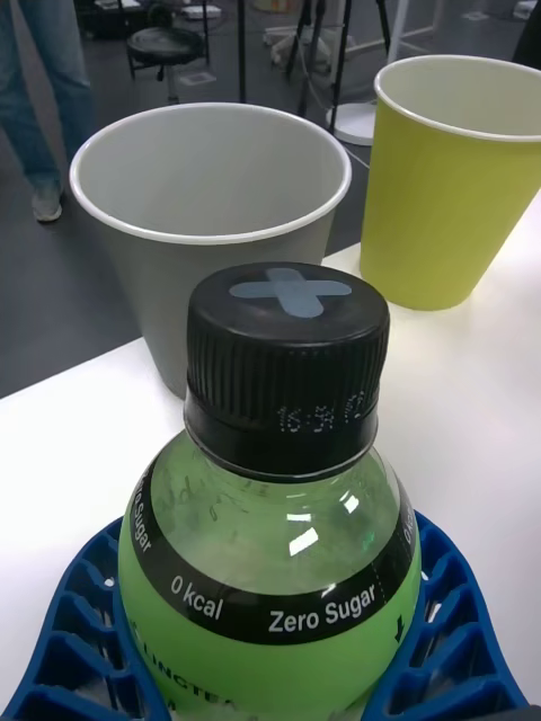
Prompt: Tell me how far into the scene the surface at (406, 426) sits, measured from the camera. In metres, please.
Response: I'd estimate 0.456m.

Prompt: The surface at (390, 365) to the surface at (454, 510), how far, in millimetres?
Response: Estimated: 171mm.

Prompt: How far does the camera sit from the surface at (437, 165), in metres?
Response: 0.409m from the camera.

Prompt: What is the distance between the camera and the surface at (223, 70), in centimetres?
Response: I'd estimate 305.3cm.

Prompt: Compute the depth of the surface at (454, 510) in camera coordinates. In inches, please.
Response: That's 15.8in.

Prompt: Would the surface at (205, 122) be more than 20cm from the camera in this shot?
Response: Yep

